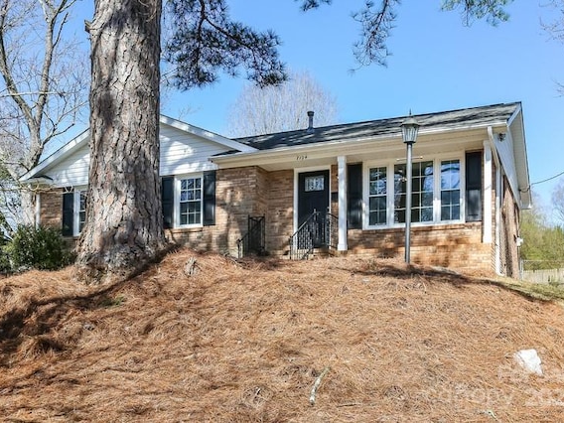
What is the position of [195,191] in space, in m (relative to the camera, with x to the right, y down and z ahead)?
(-2.10, -0.49, 13.71)

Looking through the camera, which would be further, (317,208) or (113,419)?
(317,208)

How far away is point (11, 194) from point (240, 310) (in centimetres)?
1512

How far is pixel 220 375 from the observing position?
14.2 ft

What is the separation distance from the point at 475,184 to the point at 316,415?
846 cm

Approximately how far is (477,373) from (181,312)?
2742 mm

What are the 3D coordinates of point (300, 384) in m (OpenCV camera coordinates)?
(0.13, 1.26, 4.13)

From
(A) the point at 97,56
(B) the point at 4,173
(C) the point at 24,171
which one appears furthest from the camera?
(C) the point at 24,171

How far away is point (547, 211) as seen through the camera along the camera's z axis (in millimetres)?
30896

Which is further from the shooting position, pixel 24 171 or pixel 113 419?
pixel 24 171

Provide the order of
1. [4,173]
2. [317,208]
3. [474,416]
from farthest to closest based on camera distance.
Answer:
[4,173] → [317,208] → [474,416]

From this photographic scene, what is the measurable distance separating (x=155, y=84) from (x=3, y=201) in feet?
36.4

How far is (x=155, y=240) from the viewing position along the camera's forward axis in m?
6.76

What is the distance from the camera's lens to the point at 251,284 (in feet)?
20.1

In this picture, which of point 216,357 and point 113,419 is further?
point 216,357

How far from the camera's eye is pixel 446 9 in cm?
939

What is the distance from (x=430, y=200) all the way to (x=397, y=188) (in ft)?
2.52

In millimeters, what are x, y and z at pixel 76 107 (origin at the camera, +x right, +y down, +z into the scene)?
(-7164, -3625, 19825)

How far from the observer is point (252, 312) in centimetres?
542

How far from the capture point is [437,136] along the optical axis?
35.6ft

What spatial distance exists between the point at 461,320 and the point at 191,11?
8.05 metres

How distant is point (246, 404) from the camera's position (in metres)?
3.86

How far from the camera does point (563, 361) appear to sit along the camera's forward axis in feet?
16.2
